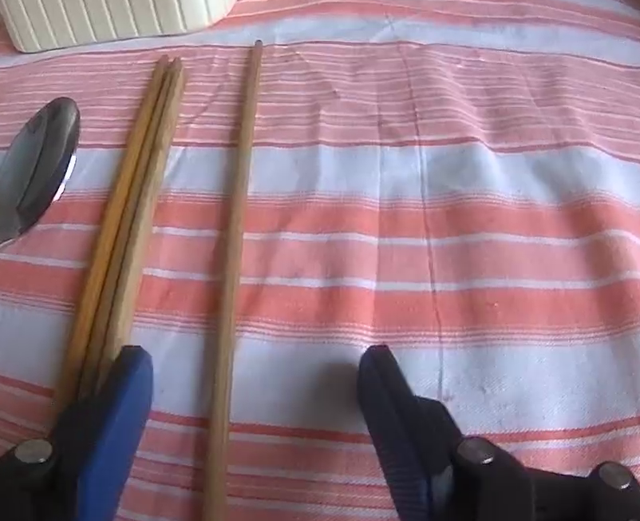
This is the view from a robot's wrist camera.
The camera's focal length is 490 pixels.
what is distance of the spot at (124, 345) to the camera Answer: I'd estimate 121 mm.
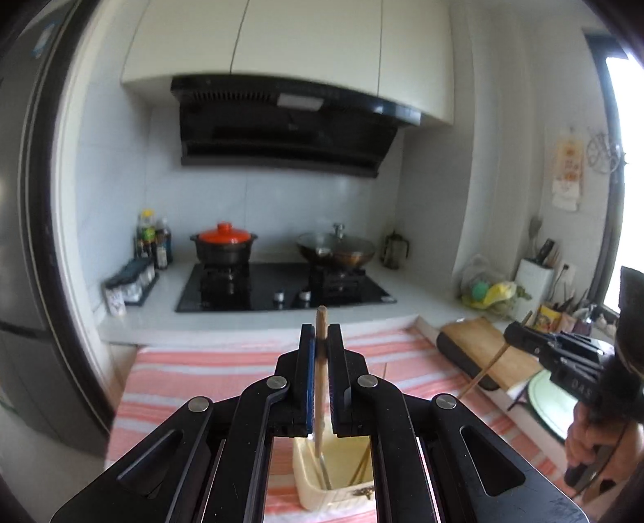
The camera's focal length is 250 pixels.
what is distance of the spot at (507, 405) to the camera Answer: I'd estimate 408 mm.
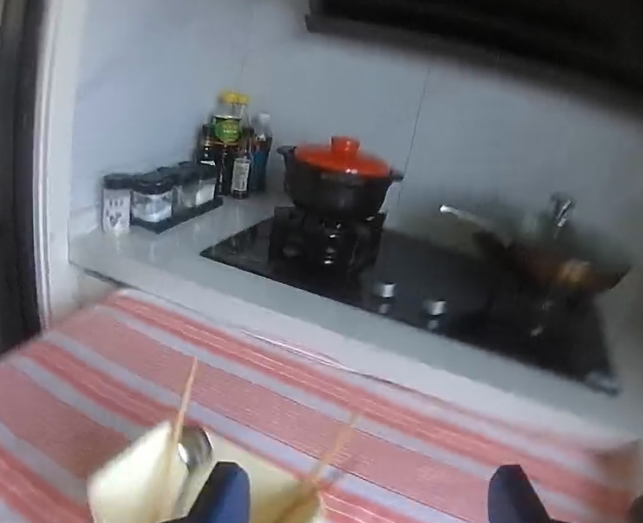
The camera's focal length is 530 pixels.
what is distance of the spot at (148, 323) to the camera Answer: I'd estimate 780 mm.
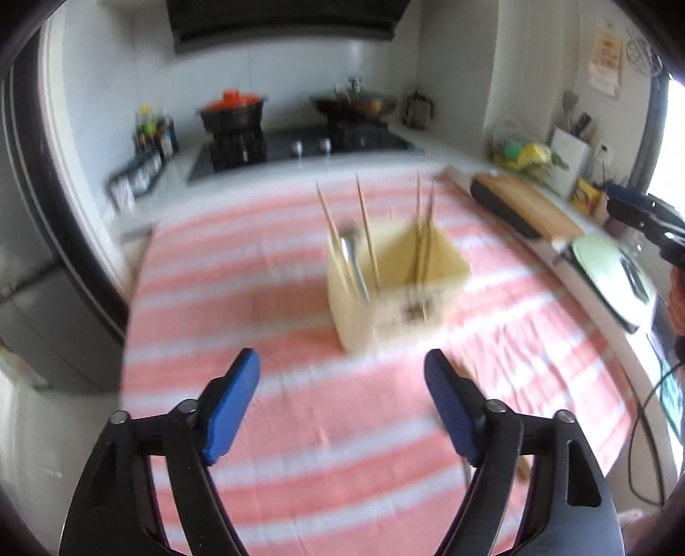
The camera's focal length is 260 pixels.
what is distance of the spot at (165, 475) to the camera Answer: I'd estimate 205 mm.
